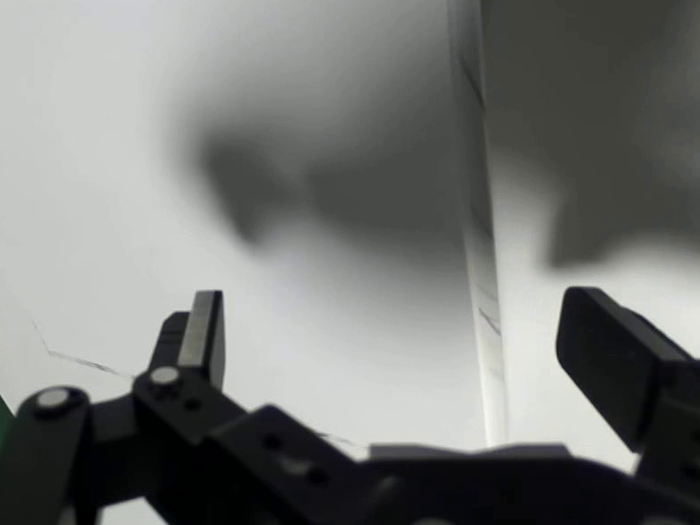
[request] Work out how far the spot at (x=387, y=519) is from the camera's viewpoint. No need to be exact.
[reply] 8 centimetres
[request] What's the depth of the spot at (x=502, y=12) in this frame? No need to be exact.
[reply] 16 centimetres
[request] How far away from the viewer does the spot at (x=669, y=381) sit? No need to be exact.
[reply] 13 centimetres
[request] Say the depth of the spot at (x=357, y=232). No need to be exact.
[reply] 19 centimetres
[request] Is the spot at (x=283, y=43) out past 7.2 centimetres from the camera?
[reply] yes
